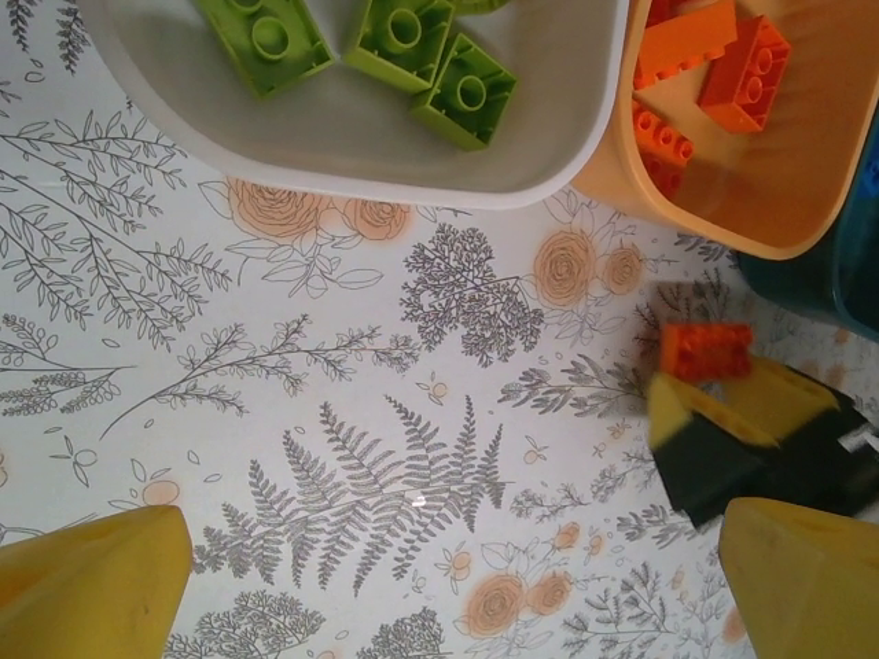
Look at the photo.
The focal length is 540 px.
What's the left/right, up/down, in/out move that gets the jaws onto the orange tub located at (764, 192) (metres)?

right 0.175 m; up 0.012 m; forward 0.229 m

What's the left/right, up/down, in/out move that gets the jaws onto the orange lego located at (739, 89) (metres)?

right 0.155 m; up 0.064 m; forward 0.241 m

